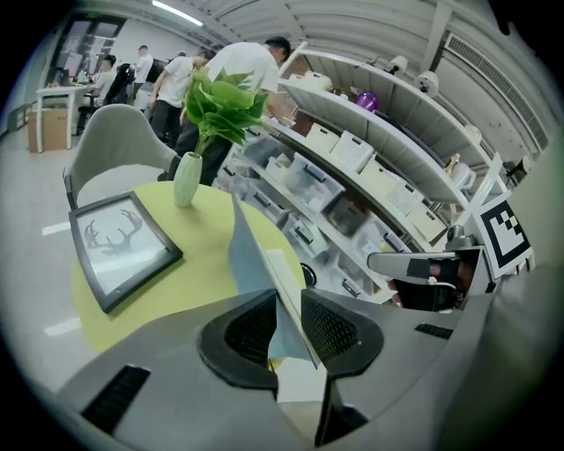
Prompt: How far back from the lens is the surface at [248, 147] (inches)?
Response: 45.3 inches.

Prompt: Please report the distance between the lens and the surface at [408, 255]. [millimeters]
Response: 113 millimeters.

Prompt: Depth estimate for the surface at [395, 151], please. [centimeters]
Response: 84.0 centimeters.

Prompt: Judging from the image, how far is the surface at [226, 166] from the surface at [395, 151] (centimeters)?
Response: 154.1 centimeters.

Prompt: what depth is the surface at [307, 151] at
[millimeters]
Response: 1468 millimeters.

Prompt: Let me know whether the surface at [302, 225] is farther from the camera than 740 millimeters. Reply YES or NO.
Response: YES.

